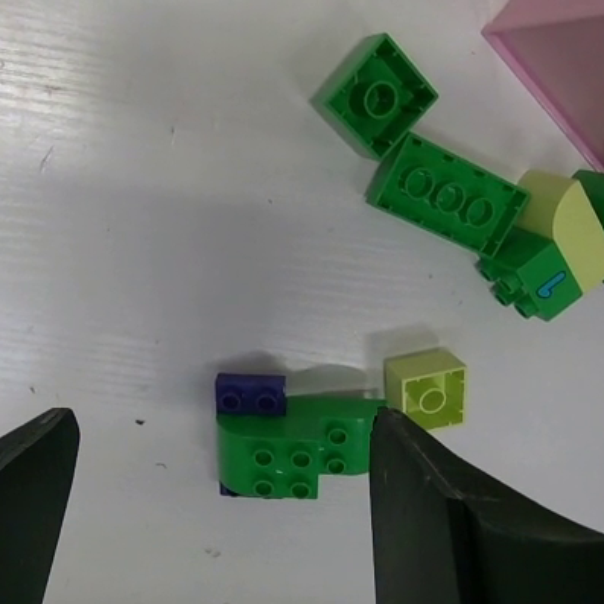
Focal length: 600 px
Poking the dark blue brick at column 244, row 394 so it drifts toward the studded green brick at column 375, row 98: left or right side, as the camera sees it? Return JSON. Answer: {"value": "left"}
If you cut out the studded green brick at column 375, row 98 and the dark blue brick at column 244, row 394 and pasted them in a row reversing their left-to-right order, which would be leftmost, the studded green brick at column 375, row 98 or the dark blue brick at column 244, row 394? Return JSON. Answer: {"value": "the studded green brick"}
